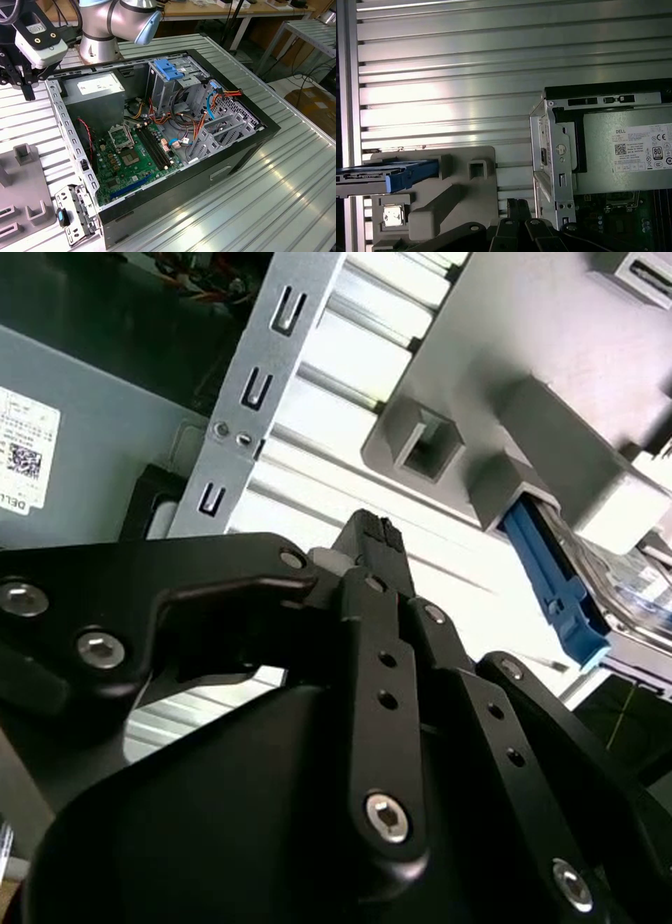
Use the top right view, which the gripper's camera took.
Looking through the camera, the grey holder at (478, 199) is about 35.1 cm away.
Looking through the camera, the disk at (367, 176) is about 20.7 cm away.
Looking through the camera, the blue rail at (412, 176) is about 23.7 cm away.
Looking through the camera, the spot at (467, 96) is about 36.4 cm away.
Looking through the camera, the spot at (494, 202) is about 35.0 cm away.
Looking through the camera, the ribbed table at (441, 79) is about 36.8 cm away.
